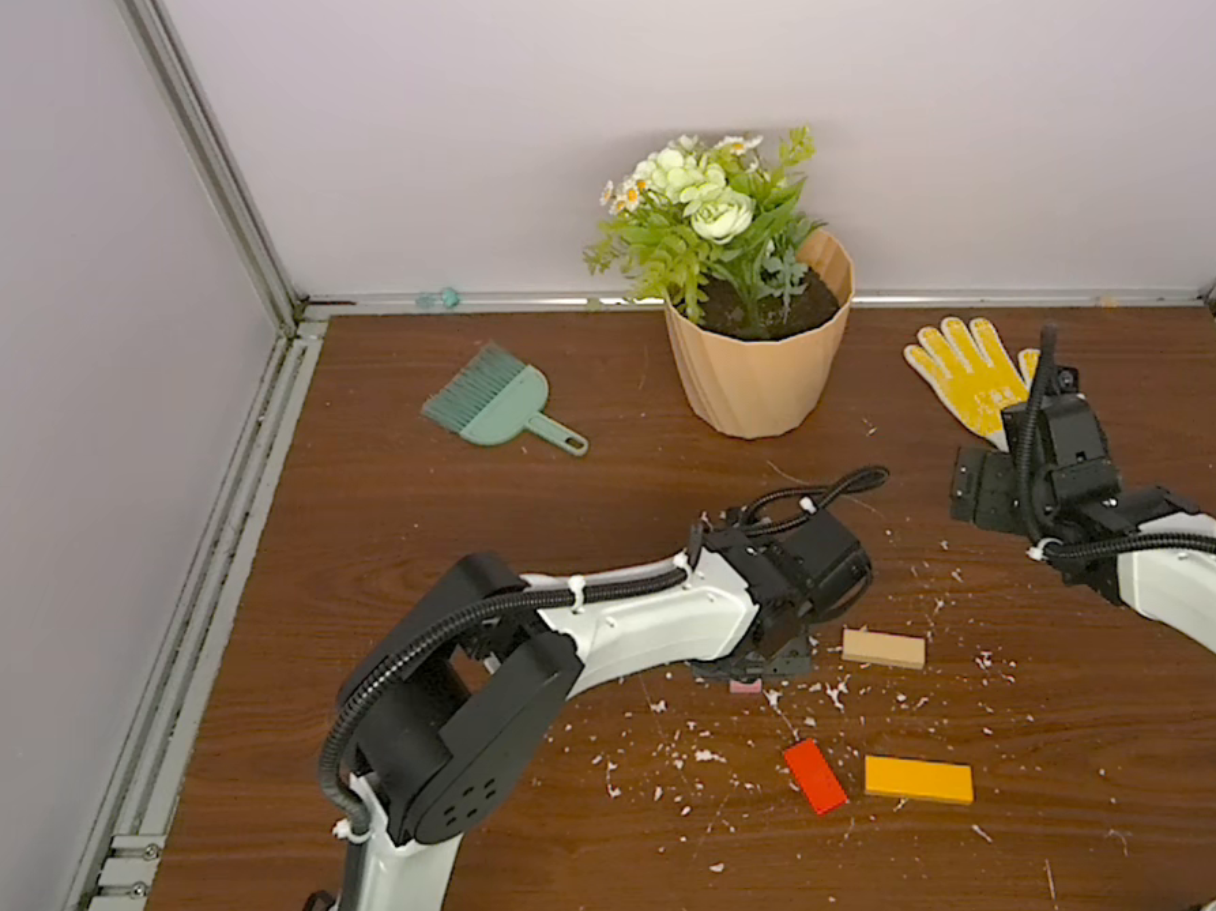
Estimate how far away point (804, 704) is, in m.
0.908
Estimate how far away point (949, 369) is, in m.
1.165
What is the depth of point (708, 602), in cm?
62.7
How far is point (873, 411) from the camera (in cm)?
112.4
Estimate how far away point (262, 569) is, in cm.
101.8
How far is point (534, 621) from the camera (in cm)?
53.0
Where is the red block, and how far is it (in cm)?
(814, 774), 86.1 cm
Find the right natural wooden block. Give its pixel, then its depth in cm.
(892, 648), 93.2 cm
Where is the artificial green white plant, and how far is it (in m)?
(731, 243), 0.876 m
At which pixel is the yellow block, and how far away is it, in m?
(911, 776), 0.857 m
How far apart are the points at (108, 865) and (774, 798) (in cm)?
57.6
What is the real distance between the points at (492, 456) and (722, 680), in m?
0.402
